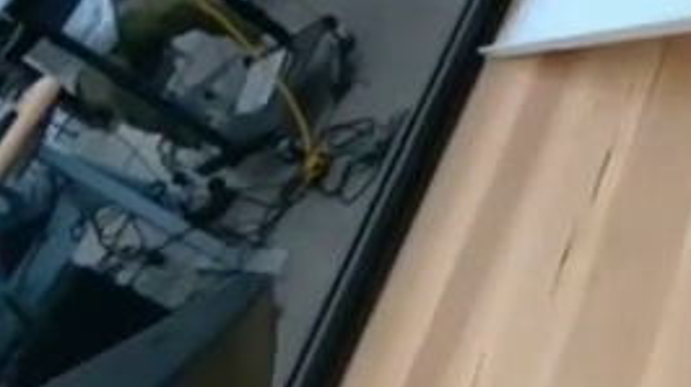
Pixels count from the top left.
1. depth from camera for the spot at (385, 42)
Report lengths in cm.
274
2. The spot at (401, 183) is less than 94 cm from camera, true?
yes
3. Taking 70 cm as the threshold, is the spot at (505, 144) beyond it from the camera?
no
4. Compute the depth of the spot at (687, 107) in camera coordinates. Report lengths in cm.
32
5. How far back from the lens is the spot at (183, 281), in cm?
266
